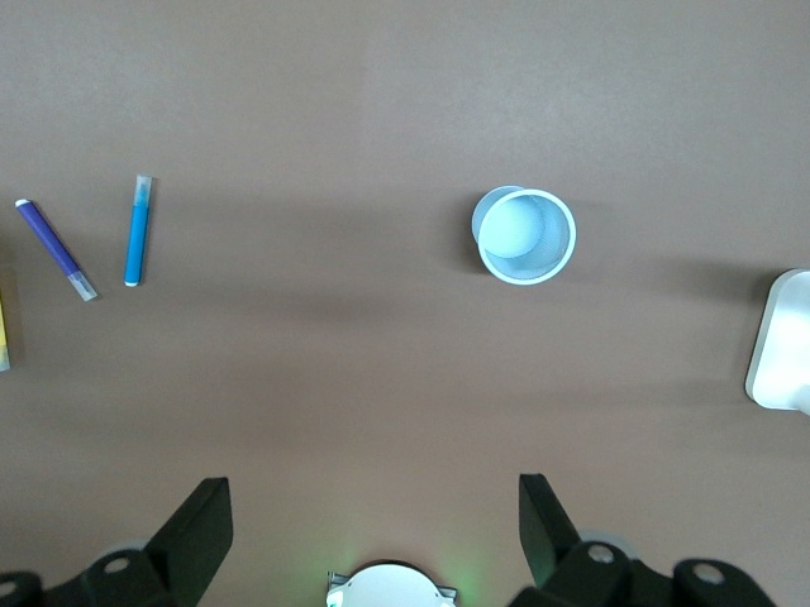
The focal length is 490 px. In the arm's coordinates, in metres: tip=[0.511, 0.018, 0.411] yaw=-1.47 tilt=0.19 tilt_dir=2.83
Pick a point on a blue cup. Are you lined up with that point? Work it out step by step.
Blue cup: at (524, 228)
Where the gripper would land: (422, 255)
Error right in the picture ≈ 0.113 m
Error up in the picture ≈ 0.032 m
Picture right, in the arm's axes = (cos(yaw), sin(yaw)) = (cos(-1.47), sin(-1.47)) = (0.101, -0.995)
Picture up, in the arm's axes = (-sin(yaw), cos(yaw)) = (0.995, 0.101)
Move = error right × picture right + error up × picture up = 0.113 × (0.101, -0.995) + 0.032 × (0.995, 0.101) = (0.043, -0.109) m
Target = tip + move = (0.511, 0.018) + (0.043, -0.109) = (0.554, -0.091) m
Length of the move = √(0.043² + (-0.109)²) = 0.117 m
Lined up (within 0.02 m)? 0.117 ≥ 0.02, so no
